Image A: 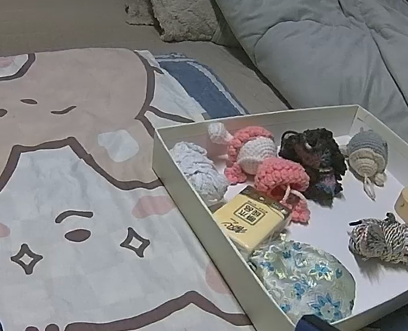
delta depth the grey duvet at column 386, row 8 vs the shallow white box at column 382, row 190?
Approximately 223 mm.

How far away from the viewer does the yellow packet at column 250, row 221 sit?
Approximately 402 mm.

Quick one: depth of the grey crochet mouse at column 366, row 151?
Approximately 519 mm.

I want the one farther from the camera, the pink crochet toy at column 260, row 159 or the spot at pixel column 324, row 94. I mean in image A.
The spot at pixel column 324, row 94.

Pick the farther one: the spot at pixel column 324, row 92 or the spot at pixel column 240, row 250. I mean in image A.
The spot at pixel column 324, row 92.

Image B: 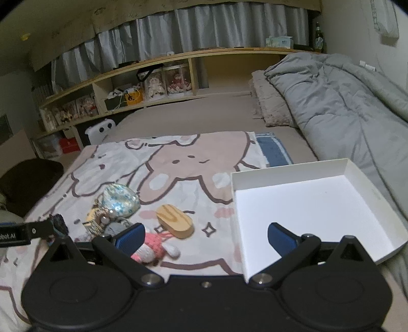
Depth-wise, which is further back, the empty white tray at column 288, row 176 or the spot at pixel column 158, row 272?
The empty white tray at column 288, row 176.

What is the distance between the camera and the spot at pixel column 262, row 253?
Approximately 295 mm.

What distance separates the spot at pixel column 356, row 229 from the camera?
Approximately 282 mm.

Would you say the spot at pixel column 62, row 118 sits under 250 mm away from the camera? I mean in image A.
No.

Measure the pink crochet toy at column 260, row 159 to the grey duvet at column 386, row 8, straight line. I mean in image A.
Approximately 498 mm.

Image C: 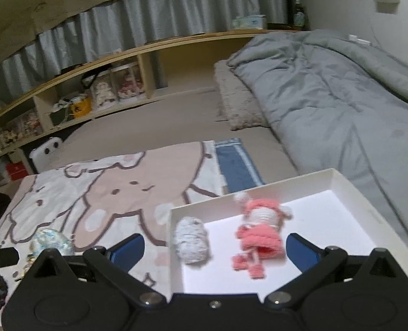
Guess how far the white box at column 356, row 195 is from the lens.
Approximately 300 mm.

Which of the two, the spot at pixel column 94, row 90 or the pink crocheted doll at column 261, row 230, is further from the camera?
The spot at pixel column 94, row 90.

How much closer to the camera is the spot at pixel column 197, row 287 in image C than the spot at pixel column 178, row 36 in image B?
842 mm.

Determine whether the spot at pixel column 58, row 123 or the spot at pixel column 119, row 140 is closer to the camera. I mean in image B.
The spot at pixel column 119, row 140.

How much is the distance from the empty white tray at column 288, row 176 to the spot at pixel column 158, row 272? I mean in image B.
Approximately 342 mm.

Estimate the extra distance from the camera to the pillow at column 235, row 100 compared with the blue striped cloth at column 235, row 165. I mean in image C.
Approximately 235 mm.

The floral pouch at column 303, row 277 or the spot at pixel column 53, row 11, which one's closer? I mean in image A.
The floral pouch at column 303, row 277.

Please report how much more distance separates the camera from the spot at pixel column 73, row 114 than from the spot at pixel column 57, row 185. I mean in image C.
Approximately 559 mm.

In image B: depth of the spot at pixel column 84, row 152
Approximately 681 mm.

